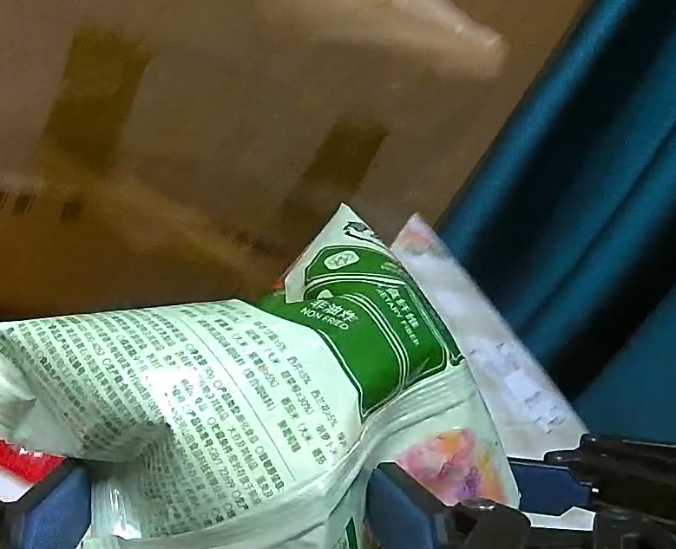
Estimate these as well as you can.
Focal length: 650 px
how far away is the surface at (160, 99) from the camera in this shot
Tell me briefly. -> It's roughly 223 mm from the lens.
Not the pixel distance, the real one: how far is the surface at (672, 485) from the surface at (211, 260)? Tell me briefly. -> 208 mm
What depth would a depth sensor at the camera report for the surface at (312, 140)? Tell me briefly. -> Looks like 263 mm.
Find the depth of the surface at (630, 140). Tell me briefly. -> It's about 665 mm away.
Which is more close to camera, the surface at (211, 260) or the surface at (284, 37)? Tell me briefly. -> The surface at (284, 37) is closer to the camera.
